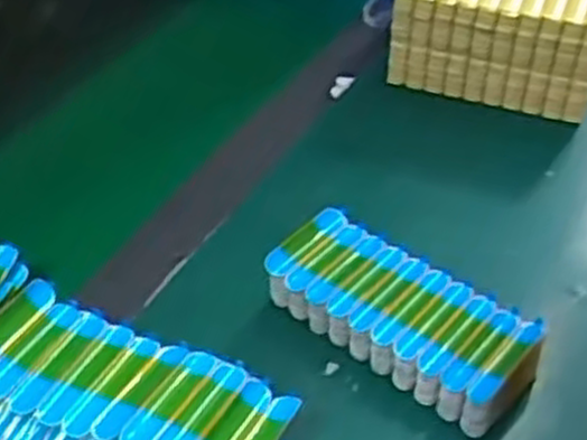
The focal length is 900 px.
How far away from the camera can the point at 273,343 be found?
1.745 ft

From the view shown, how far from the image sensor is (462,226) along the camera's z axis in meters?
0.630

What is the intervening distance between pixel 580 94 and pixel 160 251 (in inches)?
13.19

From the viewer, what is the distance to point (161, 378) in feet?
1.380

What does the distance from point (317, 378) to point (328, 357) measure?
17 millimetres

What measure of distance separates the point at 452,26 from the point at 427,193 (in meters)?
0.137

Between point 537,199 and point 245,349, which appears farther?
point 537,199

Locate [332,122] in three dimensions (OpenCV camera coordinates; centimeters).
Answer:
(3.0, -7.4, 68.6)

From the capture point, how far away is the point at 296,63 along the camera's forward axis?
1047 millimetres

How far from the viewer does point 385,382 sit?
0.508m

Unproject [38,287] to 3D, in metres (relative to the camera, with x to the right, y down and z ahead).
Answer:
(-0.124, 0.033, 0.446)

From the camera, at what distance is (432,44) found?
69.3cm

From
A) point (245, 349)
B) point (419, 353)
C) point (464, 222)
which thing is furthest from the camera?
point (464, 222)

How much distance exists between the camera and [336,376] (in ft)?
1.682

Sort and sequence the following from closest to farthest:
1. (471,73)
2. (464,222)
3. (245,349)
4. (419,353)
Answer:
(419,353), (245,349), (464,222), (471,73)

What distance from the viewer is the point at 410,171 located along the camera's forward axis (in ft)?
2.096

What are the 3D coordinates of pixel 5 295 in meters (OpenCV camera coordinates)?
(-0.161, 0.042, 0.512)

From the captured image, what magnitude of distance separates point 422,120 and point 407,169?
76 mm

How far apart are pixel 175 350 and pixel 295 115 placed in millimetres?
313

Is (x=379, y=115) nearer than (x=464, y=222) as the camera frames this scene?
No

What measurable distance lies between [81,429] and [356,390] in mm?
170

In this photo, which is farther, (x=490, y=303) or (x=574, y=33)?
(x=574, y=33)

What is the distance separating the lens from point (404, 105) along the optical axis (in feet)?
2.346
